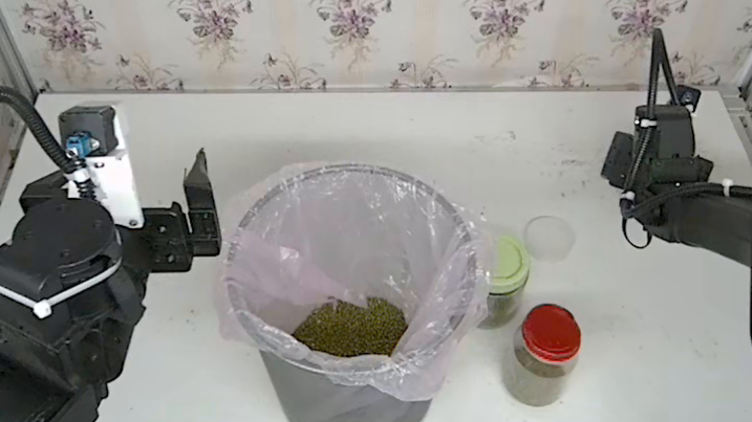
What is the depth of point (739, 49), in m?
1.237
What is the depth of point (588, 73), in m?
1.264
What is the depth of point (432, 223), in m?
0.767
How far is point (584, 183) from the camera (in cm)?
112.1
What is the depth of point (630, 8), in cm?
117.9
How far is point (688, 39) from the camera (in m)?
1.223
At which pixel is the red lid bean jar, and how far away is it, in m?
(550, 331), 0.826 m
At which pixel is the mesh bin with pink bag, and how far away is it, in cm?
(376, 305), 94.3 cm
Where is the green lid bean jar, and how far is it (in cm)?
(513, 262), 91.3 cm
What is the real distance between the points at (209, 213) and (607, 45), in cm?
84.9
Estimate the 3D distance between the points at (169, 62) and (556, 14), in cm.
61.4
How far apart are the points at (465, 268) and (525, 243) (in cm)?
36.3
